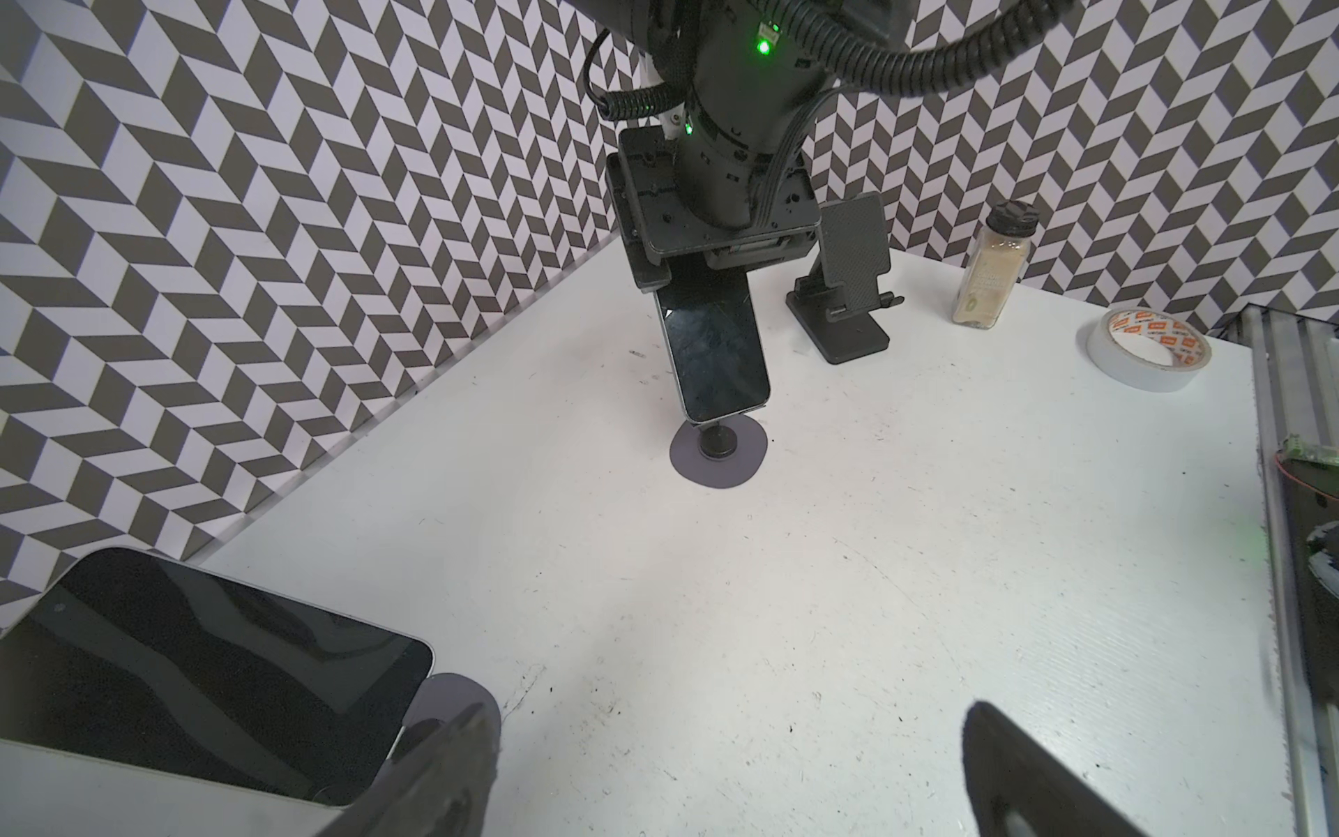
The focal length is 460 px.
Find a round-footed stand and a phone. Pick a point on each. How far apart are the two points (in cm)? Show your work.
Round-footed stand: at (718, 451), depth ≈ 40.3 cm
Phone: at (169, 669), depth ≈ 20.1 cm
Offset across the image ≈ 25.2 cm
Depth offset = 40.3 - 20.1 = 20.2 cm
Total distance = √(offset across the image² + depth offset²) = √(25.2² + 20.2²) = 32.3 cm
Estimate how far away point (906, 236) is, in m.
0.639
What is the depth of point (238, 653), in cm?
21.3
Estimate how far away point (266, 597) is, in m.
0.225
